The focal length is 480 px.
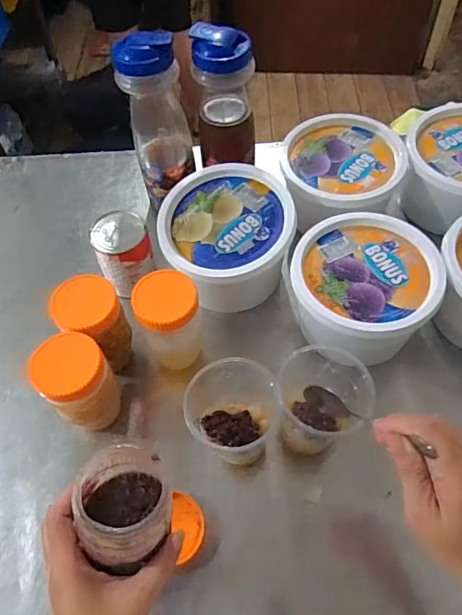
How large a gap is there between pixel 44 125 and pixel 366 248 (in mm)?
2388

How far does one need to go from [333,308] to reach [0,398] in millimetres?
445

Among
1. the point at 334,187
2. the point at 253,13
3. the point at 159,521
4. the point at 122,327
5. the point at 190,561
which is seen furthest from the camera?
the point at 253,13

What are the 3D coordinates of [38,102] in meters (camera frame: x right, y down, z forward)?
(-0.972, -1.034, 2.446)

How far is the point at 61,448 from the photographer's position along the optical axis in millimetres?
583

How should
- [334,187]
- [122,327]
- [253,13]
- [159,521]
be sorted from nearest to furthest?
[159,521]
[122,327]
[334,187]
[253,13]

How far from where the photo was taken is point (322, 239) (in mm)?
606

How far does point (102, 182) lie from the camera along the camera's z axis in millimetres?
844

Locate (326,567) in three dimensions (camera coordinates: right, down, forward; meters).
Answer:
(0.100, 0.272, 0.507)

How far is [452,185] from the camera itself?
0.650 meters

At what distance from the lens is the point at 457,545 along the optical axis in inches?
12.72

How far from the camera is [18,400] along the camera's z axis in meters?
0.633

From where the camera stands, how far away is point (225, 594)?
50.2cm

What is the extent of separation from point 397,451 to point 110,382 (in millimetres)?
317

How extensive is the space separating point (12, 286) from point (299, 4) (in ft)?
7.812

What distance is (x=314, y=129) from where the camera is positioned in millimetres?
721

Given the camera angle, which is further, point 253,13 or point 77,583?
point 253,13

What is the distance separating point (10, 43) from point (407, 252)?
2476 mm

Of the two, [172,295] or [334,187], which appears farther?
[334,187]

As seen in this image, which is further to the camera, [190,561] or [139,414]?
[139,414]

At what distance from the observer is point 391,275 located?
57.1 centimetres

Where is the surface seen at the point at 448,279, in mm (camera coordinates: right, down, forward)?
(249, -32, 555)

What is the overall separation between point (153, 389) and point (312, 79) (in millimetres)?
2413
